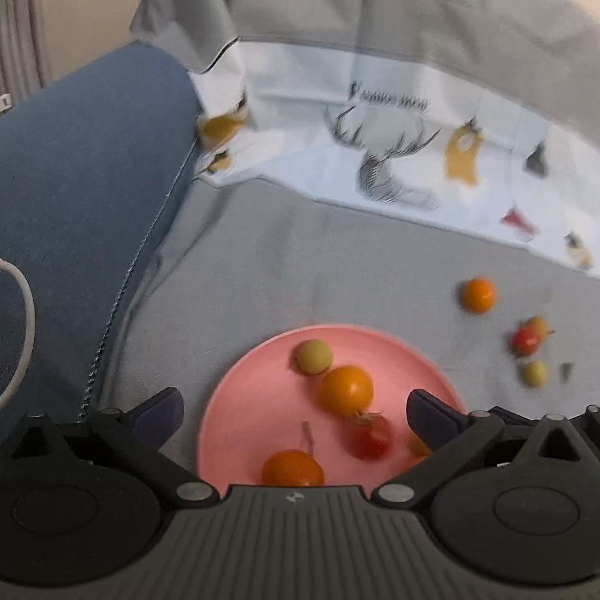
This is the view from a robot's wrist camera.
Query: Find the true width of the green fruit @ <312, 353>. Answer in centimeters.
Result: Probably around 2.8 centimeters.
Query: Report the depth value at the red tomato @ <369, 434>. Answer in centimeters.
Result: Close to 22.2 centimeters.
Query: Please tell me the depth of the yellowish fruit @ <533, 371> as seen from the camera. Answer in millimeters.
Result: It's roughly 280 millimeters from the lens.
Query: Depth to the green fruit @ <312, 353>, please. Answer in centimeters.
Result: That's 25.5 centimeters.
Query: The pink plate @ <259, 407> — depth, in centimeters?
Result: The pink plate @ <259, 407> sits about 23.6 centimeters away.
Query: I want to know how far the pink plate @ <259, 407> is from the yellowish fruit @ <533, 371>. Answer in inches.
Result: Close to 10.5 inches.
